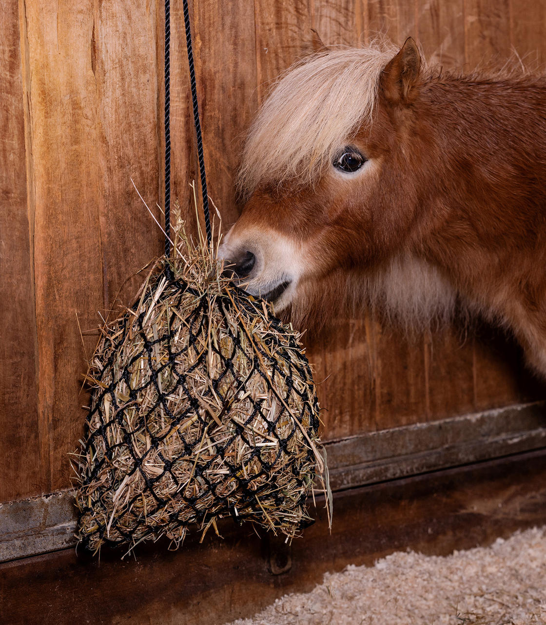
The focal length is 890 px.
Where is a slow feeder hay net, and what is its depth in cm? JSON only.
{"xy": [197, 413], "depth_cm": 120.3}
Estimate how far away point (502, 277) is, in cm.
156.6
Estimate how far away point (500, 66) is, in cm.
175.0
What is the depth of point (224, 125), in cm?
150.5
